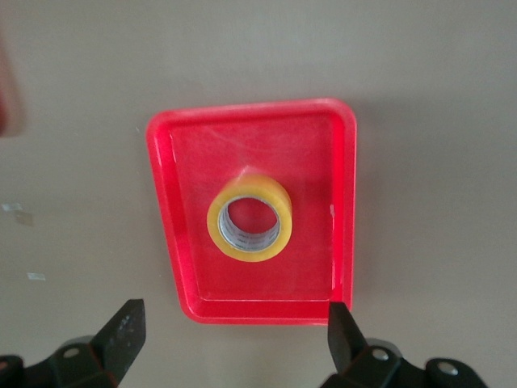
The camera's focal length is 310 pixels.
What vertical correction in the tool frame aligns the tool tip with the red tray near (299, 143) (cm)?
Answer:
Move 9.8 cm up.
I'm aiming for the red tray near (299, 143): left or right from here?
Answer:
It's right for the red tray near (299, 143).
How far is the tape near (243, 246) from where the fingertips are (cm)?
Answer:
26.8 cm, roughly.
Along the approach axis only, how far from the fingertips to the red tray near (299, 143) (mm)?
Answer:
The red tray near (299, 143) is 261 mm ahead.
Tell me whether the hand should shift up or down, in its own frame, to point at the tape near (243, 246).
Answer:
Go down.
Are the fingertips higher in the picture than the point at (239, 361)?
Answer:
Yes.
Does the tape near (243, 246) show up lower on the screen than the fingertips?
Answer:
No.
